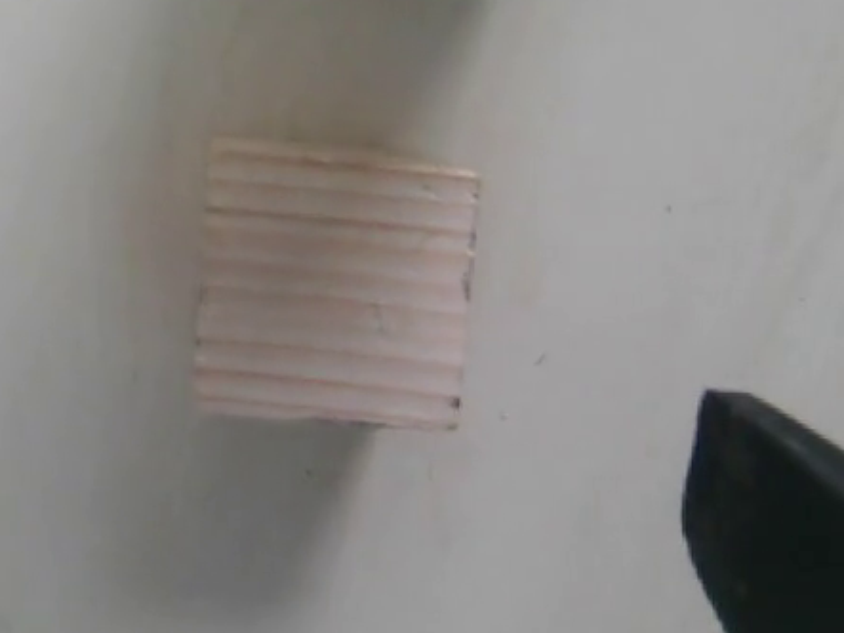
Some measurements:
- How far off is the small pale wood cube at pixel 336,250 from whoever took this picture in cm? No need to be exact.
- 17 centimetres.
